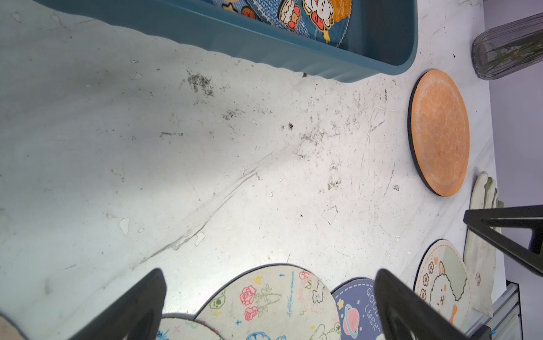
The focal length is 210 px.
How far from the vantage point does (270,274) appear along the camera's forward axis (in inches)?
8.09

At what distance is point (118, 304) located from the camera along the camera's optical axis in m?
0.074

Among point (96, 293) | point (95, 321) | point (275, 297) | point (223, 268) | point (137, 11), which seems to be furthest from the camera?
point (275, 297)

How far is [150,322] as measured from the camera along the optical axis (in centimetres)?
8.6

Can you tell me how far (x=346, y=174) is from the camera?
0.852ft

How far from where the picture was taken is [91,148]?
145mm

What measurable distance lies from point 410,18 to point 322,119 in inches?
5.25

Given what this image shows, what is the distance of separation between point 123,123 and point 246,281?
6.29 inches

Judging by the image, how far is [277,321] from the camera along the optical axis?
20.8cm

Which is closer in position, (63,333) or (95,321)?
(95,321)

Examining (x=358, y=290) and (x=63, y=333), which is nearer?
(x=63, y=333)

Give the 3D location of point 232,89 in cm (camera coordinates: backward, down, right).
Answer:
(-19.3, -7.1, -3.6)

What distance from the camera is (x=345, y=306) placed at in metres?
0.251

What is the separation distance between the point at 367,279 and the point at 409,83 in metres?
0.290

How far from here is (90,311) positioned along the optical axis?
0.472ft

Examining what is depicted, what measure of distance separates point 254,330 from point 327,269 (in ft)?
0.322

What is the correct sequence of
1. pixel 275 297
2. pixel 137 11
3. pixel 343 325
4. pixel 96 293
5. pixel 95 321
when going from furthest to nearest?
pixel 343 325 → pixel 275 297 → pixel 96 293 → pixel 137 11 → pixel 95 321

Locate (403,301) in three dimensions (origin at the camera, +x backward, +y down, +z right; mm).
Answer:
(-77, 45, 48)

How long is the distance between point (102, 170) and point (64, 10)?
98mm

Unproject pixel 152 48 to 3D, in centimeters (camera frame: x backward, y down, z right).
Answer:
(-16.4, -9.1, -9.4)

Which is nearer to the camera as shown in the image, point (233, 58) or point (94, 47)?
point (94, 47)

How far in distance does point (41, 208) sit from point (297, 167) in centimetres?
19.8

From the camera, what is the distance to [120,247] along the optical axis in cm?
15.2
